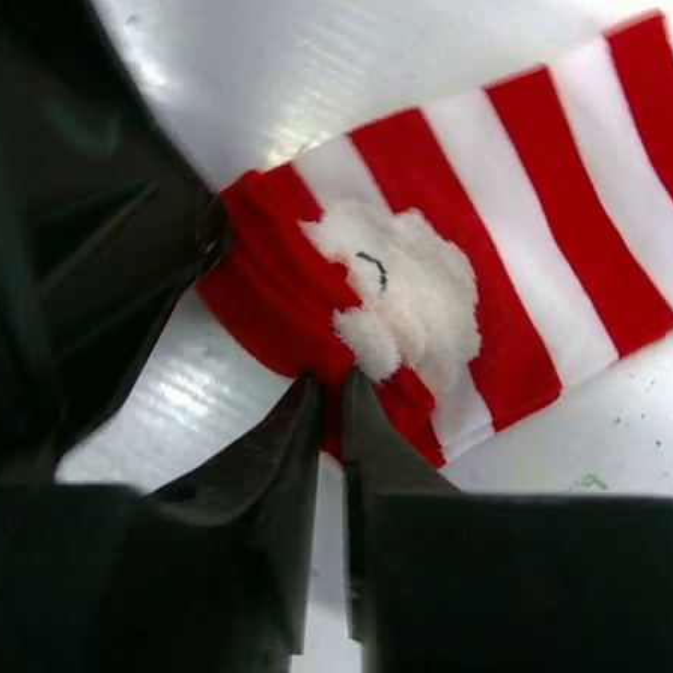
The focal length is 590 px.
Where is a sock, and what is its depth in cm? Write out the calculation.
Pixel: (496, 240)
Edge pixels: (490, 86), (605, 366)
Apparent size = √((605 − 490)² + (366 − 86)²) = 303 px
Actual size ≈ 7.3 cm
Distance = focal length × actual size / apparent size = 590 × 7.3 / 303 = 14.2 cm
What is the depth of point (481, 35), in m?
0.140
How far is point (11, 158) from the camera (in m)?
0.074
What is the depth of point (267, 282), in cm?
13.9
